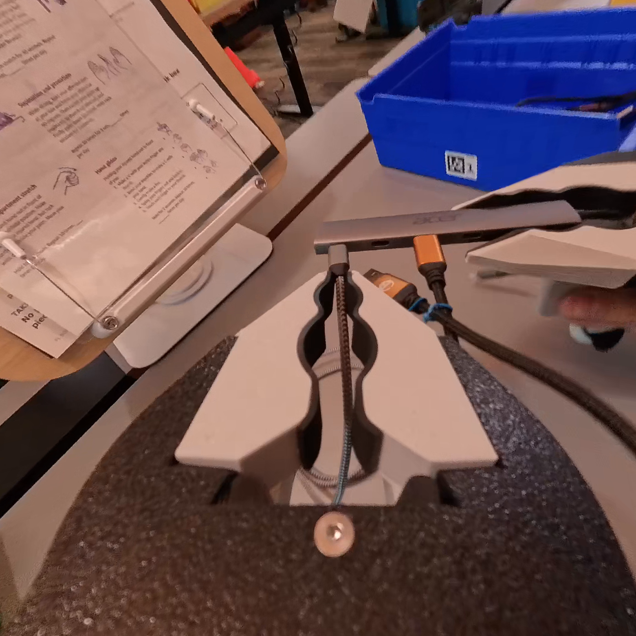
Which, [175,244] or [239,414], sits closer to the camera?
[239,414]

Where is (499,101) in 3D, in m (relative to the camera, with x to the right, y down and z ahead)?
(0.271, -0.321, 0.458)

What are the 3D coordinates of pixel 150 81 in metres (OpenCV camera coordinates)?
(-0.148, -0.212, 0.297)

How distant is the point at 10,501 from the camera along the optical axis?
350 mm

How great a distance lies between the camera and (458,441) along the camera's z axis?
6.7 centimetres

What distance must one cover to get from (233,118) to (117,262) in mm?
185

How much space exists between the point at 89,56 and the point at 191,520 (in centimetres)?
36.8

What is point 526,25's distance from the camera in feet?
1.260

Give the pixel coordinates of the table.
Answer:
[553, 423]

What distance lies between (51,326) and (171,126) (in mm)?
200

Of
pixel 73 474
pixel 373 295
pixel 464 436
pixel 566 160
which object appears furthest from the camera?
pixel 73 474

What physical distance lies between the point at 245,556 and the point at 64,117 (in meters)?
0.347

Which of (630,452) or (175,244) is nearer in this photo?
(630,452)

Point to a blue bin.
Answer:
(496, 142)

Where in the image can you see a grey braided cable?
(344, 362)

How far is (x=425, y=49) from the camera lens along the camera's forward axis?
0.433 m

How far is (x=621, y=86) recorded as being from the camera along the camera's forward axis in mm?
356

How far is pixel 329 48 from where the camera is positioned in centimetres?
306.5

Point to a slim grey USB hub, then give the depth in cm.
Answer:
(445, 225), 15.0 cm

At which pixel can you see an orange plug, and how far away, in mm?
(428,252), 141 mm

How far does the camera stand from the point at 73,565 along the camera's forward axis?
0.175 ft

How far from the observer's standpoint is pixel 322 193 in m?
0.476
